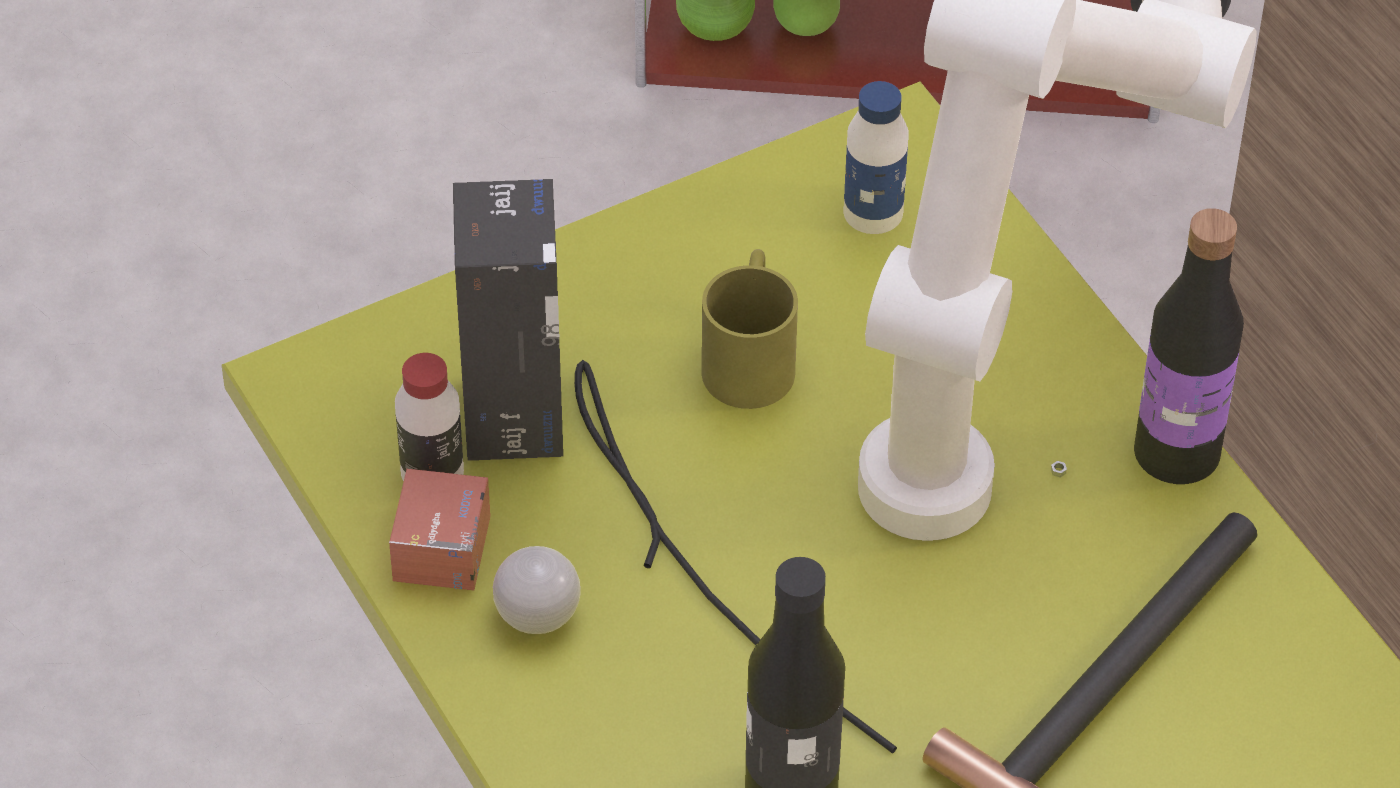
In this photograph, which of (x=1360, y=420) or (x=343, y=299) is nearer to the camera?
(x=1360, y=420)

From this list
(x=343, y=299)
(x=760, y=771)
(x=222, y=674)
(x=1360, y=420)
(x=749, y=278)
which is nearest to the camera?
(x=760, y=771)

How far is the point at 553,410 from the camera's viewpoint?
2598 millimetres

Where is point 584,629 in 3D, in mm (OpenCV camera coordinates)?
(-77, 157, 2544)

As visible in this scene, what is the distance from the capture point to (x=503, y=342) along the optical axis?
2540 mm

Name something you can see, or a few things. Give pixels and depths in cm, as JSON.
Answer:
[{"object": "box", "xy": [508, 318], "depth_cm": 252.2}, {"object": "bottle", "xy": [1192, 359], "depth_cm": 252.4}]

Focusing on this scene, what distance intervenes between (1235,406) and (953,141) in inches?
40.65

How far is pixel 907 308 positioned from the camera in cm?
244.8

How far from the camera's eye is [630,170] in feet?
12.85

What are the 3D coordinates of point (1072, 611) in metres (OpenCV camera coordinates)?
(0.249, 0.145, 2.555)

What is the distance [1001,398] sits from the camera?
267.3cm

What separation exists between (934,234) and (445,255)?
147.1 centimetres

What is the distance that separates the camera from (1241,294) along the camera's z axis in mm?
3275

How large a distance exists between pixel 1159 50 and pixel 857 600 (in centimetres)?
41.6

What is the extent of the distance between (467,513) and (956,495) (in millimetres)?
329

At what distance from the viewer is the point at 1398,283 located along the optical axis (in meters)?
3.03

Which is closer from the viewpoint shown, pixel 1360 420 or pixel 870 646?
pixel 870 646

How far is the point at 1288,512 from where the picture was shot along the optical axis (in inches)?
132.04
